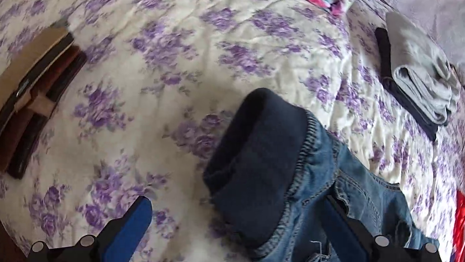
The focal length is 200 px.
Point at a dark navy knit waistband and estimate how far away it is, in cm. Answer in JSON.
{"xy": [248, 176], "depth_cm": 12.3}
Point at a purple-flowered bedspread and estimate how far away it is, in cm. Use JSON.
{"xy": [180, 28], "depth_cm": 19.0}
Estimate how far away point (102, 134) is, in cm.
13.5
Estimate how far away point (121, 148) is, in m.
0.138
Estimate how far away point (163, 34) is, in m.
0.182
